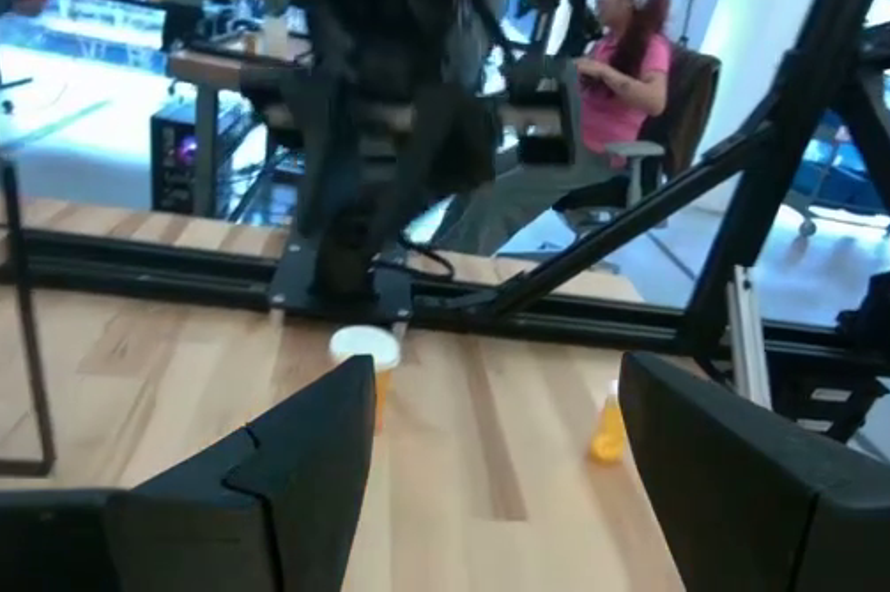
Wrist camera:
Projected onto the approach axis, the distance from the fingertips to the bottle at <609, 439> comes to 25.4 cm.
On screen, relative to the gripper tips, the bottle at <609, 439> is lower.
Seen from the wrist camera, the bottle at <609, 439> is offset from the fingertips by 10.8 cm right.
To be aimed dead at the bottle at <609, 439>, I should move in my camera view down.
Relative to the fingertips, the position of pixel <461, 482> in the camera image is lower.
